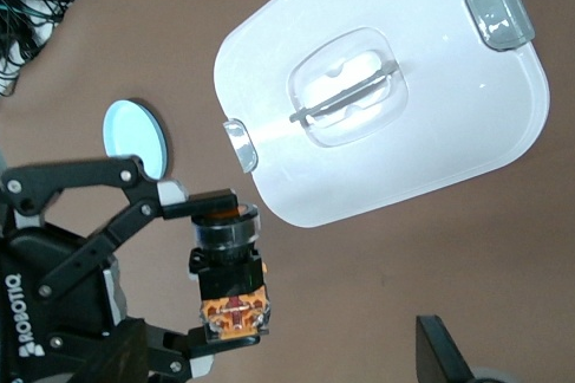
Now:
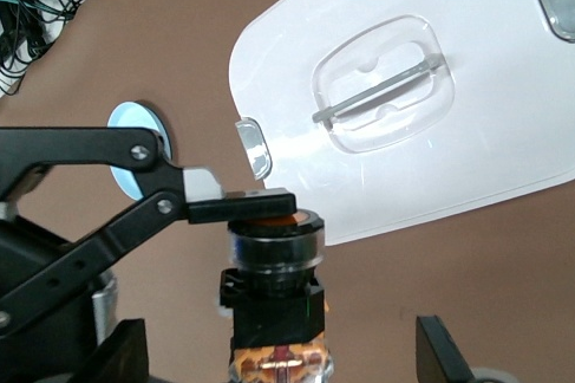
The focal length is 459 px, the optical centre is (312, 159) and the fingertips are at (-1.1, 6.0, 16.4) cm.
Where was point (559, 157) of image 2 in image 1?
[493, 147]
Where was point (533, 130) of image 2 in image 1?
[472, 125]
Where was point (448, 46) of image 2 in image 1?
[400, 54]
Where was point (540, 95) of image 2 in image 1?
[476, 95]
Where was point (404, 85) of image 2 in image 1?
[366, 88]
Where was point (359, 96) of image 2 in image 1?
[330, 99]
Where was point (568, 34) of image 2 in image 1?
[496, 45]
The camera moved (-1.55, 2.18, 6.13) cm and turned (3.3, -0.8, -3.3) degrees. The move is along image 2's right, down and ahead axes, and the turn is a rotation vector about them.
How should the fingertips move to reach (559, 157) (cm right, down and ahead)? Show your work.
In image 1: (493, 147)
Lens distortion: small
With the camera's turn undone = (493, 147) rotated by (-3.3, 0.8, 3.3) degrees = (500, 184)
Disparity in x = 500 − 559 = -59 px
Pixels from centre = 500 − 312 = 188 px
Depth = (focal length × move right − pixels from centre × move ahead) / disparity = (459 × (-1.55) − 188 × 6.13) / (-59) = (-711.45 − 1152.44) / (-59) = -1863.89 / (-59) = 31.6 cm
Right of the camera ≈ 17.2 cm
Down from the camera ≈ -0.1 cm
From the fingertips = (right, down, depth) − fingertips = (17.2, -0.1, 31.6) − (-1.1, 6.0, 16.4) = (18.3, -6.1, 15.2) cm
Between the fingers? no
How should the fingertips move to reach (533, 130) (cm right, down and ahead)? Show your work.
In image 1: (472, 125)
Lens distortion: small
With the camera's turn undone = (472, 125) rotated by (-3.3, 0.8, 3.3) degrees = (480, 161)
Disparity in x = 480 − 533 = -53 px
Pixels from centre = 480 − 312 = 168 px
Depth = (focal length × move right − pixels from centre × move ahead) / disparity = (459 × (-1.55) − 168 × 6.13) / (-53) = (-711.45 − 1029.84) / (-53) = -1741.29 / (-53) = 32.9 cm
Right of the camera = (x − centre x) × depth / focal length = (533 − 312) × 32.9 / 459 = 15.8 cm
Down from the camera = (y − centre y) × depth / focal length = (130 − 159) × 32.9 / 459 = -2.1 cm
From the fingertips = (right, down, depth) − fingertips = (15.8, -2.1, 32.9) − (-1.1, 6.0, 16.4) = (16.9, -8.1, 16.5) cm
Between the fingers? no
